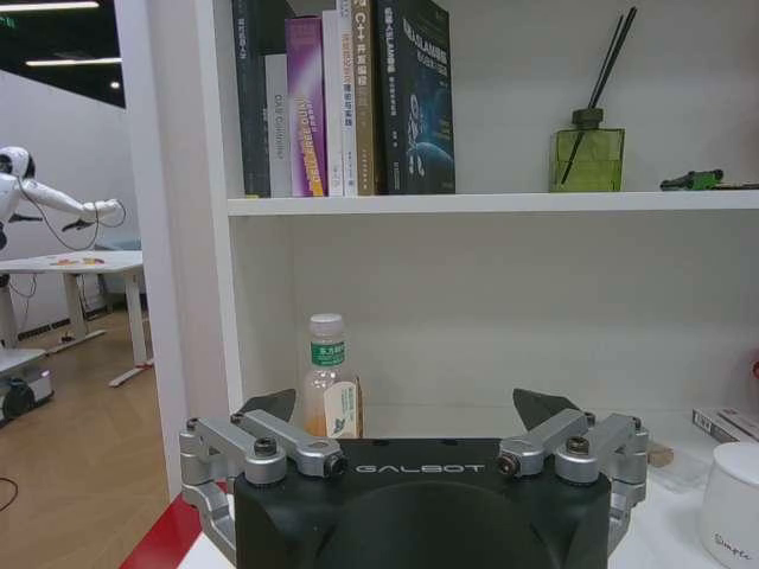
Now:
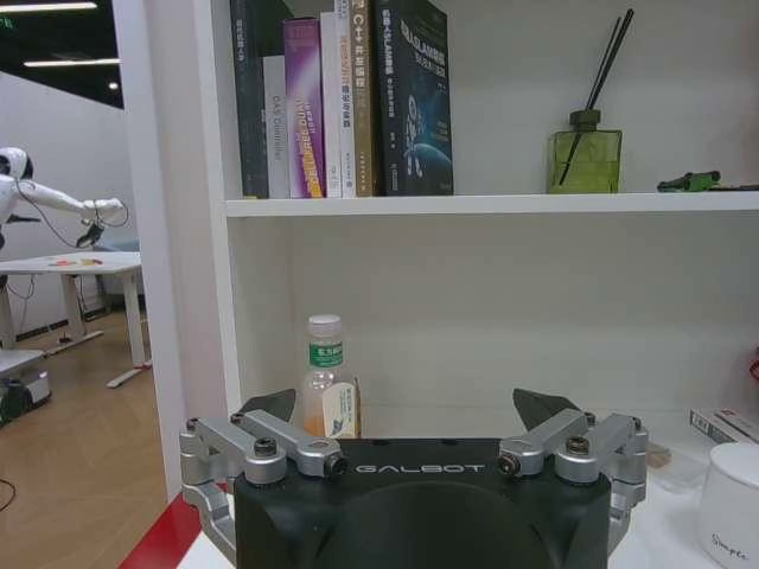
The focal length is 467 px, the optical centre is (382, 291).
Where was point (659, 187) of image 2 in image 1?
[662, 186]
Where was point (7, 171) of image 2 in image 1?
[9, 170]
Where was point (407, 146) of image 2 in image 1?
[409, 144]
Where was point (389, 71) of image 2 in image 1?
[391, 70]
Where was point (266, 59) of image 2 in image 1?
[267, 58]
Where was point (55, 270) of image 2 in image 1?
[57, 269]
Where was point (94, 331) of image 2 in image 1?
[96, 330]
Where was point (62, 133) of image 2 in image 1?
[64, 132]
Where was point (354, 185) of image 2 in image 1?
[355, 184]
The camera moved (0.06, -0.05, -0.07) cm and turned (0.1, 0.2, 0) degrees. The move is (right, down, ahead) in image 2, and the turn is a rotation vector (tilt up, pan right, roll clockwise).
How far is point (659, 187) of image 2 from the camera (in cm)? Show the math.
Same point in image 1: (662, 186)
Lens distortion: small
Corrected for the turn = (662, 186) rotated by (-0.1, -0.2, 0) degrees = (660, 187)
Parallax in x = 660 - 659 = 1 px, too small to triangulate
Estimated depth: about 60.5 cm
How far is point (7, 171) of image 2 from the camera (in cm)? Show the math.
Same point in image 1: (9, 170)
Lens distortion: small
Corrected for the turn = (9, 170) rotated by (-0.1, -0.2, 0) degrees = (6, 171)
Parallax in x = 6 - 7 = -1 px, too small to triangulate
Estimated depth: about 260.4 cm
